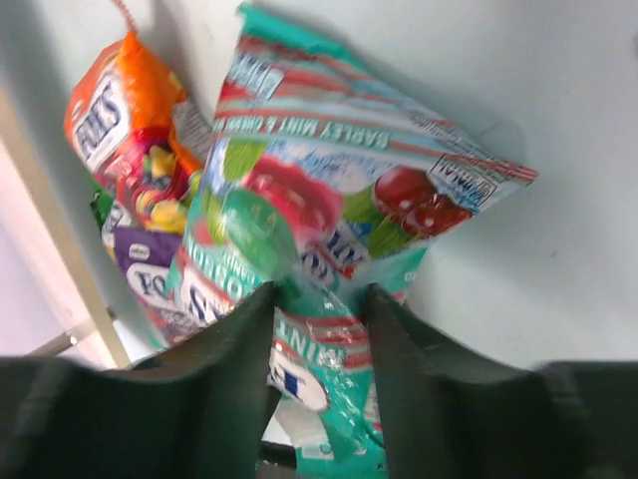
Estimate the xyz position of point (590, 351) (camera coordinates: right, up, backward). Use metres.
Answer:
(0.102, -0.042, -0.147)

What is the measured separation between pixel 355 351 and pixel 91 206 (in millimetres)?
353

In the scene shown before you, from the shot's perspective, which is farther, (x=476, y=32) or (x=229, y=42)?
(x=229, y=42)

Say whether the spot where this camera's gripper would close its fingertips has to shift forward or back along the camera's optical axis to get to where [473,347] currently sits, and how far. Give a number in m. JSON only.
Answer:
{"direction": "forward", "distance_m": 0.033}

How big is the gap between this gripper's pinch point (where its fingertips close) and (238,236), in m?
0.04

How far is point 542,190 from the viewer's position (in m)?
0.13

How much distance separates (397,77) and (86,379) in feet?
0.46

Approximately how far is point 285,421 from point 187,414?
235mm

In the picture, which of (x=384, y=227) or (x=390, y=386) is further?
(x=384, y=227)

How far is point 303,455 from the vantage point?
27.4cm

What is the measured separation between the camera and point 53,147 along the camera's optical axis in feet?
1.34

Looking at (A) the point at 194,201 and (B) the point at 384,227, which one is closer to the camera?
(B) the point at 384,227

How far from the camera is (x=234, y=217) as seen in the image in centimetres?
14.9

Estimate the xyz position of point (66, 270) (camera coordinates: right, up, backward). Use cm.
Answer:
(-24.2, -2.7, -36.2)

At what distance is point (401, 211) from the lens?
0.13m

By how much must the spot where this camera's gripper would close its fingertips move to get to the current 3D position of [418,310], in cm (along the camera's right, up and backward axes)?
(4.8, -1.7, -4.3)

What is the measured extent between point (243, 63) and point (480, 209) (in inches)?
4.18

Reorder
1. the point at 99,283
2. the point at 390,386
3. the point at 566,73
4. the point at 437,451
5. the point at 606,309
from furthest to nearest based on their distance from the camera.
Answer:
1. the point at 99,283
2. the point at 606,309
3. the point at 566,73
4. the point at 390,386
5. the point at 437,451

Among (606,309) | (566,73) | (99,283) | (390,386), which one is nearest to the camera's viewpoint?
(390,386)

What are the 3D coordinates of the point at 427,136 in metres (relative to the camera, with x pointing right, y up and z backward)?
(0.033, 0.034, -0.124)

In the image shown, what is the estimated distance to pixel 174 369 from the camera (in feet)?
0.21

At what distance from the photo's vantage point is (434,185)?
0.12 metres

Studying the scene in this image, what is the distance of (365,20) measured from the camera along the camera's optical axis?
141 millimetres

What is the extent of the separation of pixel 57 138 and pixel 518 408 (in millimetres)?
469

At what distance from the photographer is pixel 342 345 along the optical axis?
0.14m

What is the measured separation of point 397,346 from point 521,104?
3.52 inches

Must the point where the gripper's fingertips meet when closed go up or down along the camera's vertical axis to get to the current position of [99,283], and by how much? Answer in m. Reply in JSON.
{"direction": "down", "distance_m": 0.043}
